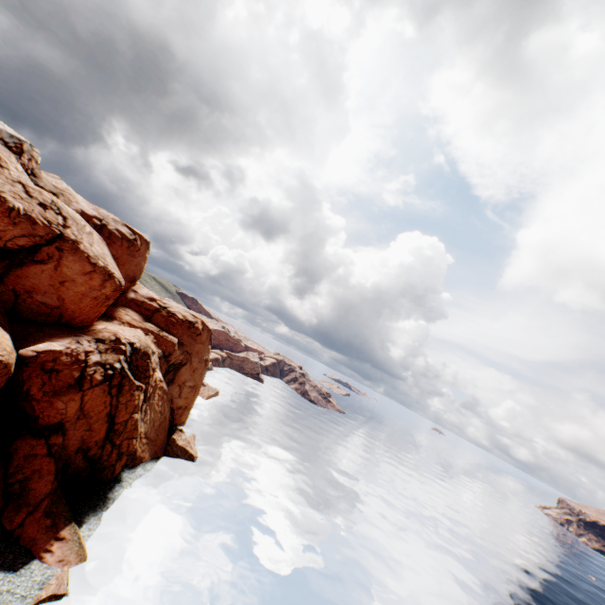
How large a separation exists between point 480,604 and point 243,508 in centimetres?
4208

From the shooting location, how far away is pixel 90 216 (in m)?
39.8

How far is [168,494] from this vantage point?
38250 mm

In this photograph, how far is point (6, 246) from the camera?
95.5ft

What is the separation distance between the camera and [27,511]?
81.0 ft

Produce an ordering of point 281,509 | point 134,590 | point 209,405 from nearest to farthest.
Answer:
point 134,590, point 281,509, point 209,405

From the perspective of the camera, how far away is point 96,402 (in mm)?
31297

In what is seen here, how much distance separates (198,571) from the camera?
98.6ft

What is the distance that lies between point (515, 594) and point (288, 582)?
5403 cm

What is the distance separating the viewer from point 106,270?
36.3 metres

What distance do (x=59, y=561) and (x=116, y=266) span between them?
30642 millimetres

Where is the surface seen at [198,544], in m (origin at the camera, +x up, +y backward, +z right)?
(-26.53, -33.09, -11.32)

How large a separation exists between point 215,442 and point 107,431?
27683mm

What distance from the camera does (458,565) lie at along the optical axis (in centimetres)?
5744

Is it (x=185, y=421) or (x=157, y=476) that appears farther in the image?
(x=185, y=421)

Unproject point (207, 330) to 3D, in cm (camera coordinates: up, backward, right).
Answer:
(-565, -6131, -1926)

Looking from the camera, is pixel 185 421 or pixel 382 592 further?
pixel 185 421

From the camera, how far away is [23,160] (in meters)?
34.2

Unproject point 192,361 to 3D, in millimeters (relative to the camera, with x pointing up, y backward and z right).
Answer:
(-11182, -57250, -20843)

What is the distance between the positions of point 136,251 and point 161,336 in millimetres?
14108

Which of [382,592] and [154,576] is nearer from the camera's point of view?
[154,576]

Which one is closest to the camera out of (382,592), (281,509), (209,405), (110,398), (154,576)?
(154,576)

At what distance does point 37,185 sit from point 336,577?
59934 millimetres
